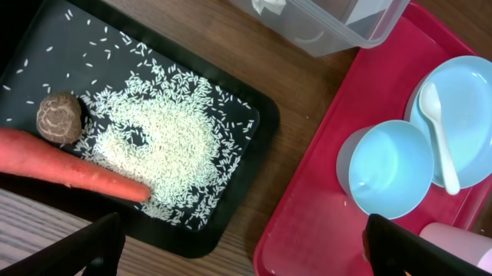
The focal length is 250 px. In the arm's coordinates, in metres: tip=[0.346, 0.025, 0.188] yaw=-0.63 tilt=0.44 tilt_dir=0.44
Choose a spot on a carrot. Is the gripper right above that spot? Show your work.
Carrot: at (33, 160)
Spot straight below the gripper: (208, 155)
Error right in the image ~ -0.158 m
Error up in the image ~ 0.003 m
Image right, in the arm's axes = (cos(yaw), sin(yaw)) = (cos(-0.63), sin(-0.63)) = (0.808, -0.589)
Image up, in the arm's axes = (-sin(yaw), cos(yaw)) = (0.589, 0.808)
Move = error right * image right + error up * image up = -0.158 * (0.808, -0.589) + 0.003 * (0.589, 0.808) = (-0.126, 0.095) m
Target = tip + move = (0.346, 0.025) + (-0.126, 0.095) = (0.220, 0.120) m
Length of the move = sqrt((-0.126)**2 + 0.095**2) = 0.158 m
Lined up (within 0.02 m)? 0.158 >= 0.02, so no
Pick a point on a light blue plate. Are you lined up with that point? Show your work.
Light blue plate: at (462, 77)
Spot straight below the gripper: (208, 155)
Error right in the image ~ 0.363 m
Error up in the image ~ 0.105 m
Image right, in the arm's axes = (cos(yaw), sin(yaw)) = (cos(-0.63), sin(-0.63)) = (0.808, -0.589)
Image up, in the arm's axes = (-sin(yaw), cos(yaw)) = (0.589, 0.808)
Move = error right * image right + error up * image up = 0.363 * (0.808, -0.589) + 0.105 * (0.589, 0.808) = (0.355, -0.129) m
Target = tip + move = (0.346, 0.025) + (0.355, -0.129) = (0.701, -0.104) m
Length of the move = sqrt(0.355**2 + (-0.129)**2) = 0.378 m
Lined up (within 0.02 m)? 0.378 >= 0.02, so no
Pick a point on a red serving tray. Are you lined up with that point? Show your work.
Red serving tray: at (310, 245)
Spot straight below the gripper: (208, 155)
Error right in the image ~ 0.133 m
Error up in the image ~ -0.126 m
Image right, in the arm's axes = (cos(yaw), sin(yaw)) = (cos(-0.63), sin(-0.63)) = (0.808, -0.589)
Image up, in the arm's axes = (-sin(yaw), cos(yaw)) = (0.589, 0.808)
Move = error right * image right + error up * image up = 0.133 * (0.808, -0.589) + (-0.126) * (0.589, 0.808) = (0.033, -0.180) m
Target = tip + move = (0.346, 0.025) + (0.033, -0.180) = (0.379, -0.155) m
Length of the move = sqrt(0.033**2 + (-0.180)**2) = 0.183 m
Lined up (within 0.02 m)? 0.183 >= 0.02, so no
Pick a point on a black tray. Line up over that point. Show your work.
Black tray: at (192, 244)
Spot straight below the gripper: (208, 155)
Error right in the image ~ -0.020 m
Error up in the image ~ -0.102 m
Image right, in the arm's axes = (cos(yaw), sin(yaw)) = (cos(-0.63), sin(-0.63)) = (0.808, -0.589)
Image up, in the arm's axes = (-sin(yaw), cos(yaw)) = (0.589, 0.808)
Move = error right * image right + error up * image up = -0.020 * (0.808, -0.589) + (-0.102) * (0.589, 0.808) = (-0.076, -0.071) m
Target = tip + move = (0.346, 0.025) + (-0.076, -0.071) = (0.270, -0.046) m
Length of the move = sqrt((-0.076)**2 + (-0.071)**2) = 0.104 m
Lined up before the move (within 0.02 m)? 0.104 >= 0.02, so no
